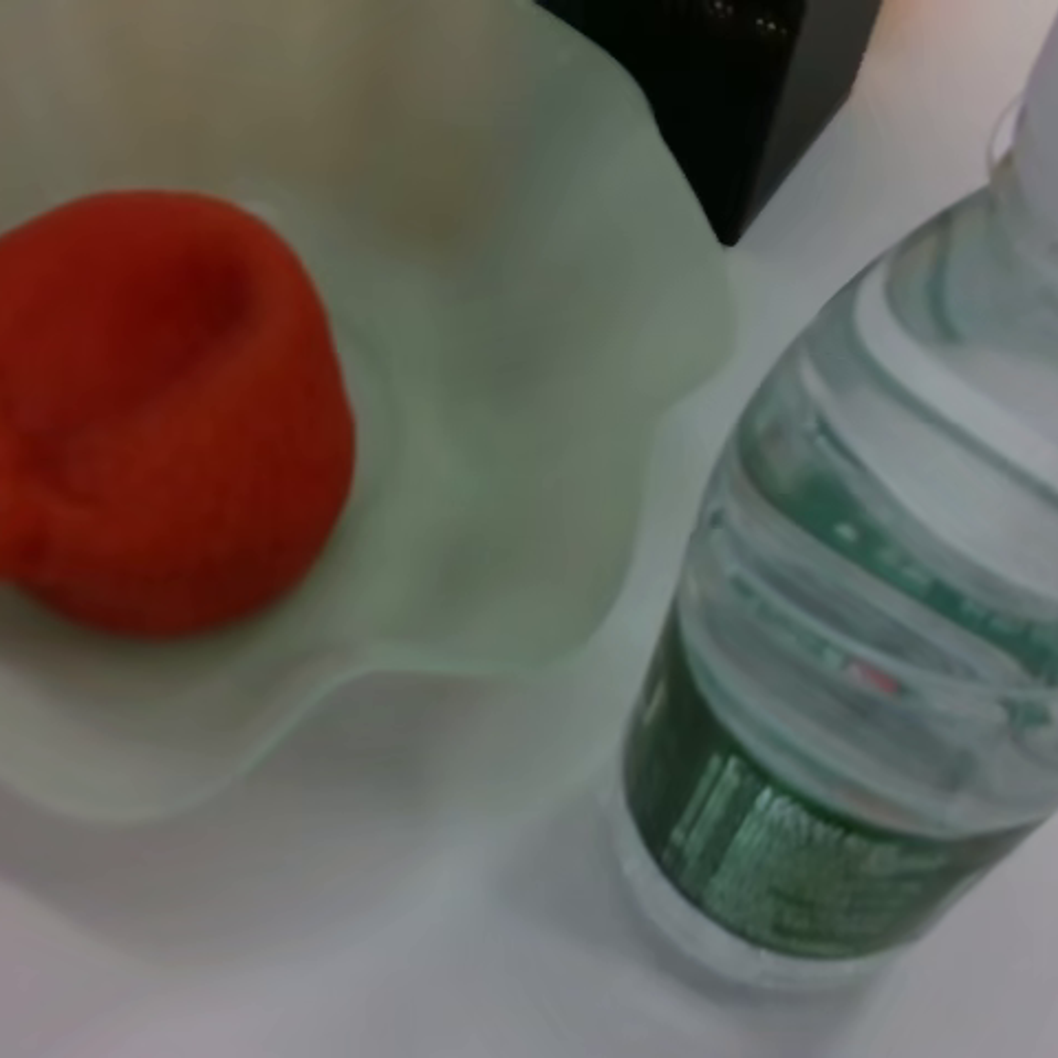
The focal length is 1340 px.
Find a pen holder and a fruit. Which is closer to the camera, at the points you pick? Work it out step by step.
Pen holder: at (732, 91), depth ≈ 30.4 cm
Fruit: at (111, 419), depth ≈ 24.1 cm
Comparison: 24.1 < 30.4
Answer: fruit
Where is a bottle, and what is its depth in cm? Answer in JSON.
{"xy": [887, 662], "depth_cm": 15.2}
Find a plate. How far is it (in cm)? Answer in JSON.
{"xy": [466, 441], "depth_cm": 30.5}
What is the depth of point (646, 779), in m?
0.22
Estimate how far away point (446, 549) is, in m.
0.29
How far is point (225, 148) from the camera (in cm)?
33.8
